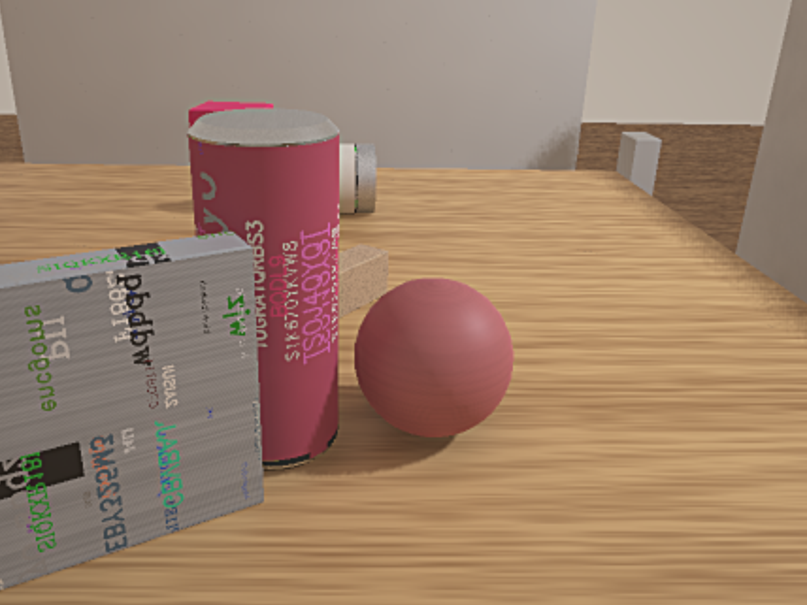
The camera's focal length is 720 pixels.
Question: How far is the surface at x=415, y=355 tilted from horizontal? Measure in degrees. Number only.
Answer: 63

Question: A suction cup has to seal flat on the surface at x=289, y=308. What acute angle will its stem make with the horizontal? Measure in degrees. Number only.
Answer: 0

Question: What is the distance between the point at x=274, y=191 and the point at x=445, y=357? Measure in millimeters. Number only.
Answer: 90

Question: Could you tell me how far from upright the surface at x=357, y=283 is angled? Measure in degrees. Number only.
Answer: 0

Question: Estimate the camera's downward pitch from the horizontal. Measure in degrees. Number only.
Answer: 24

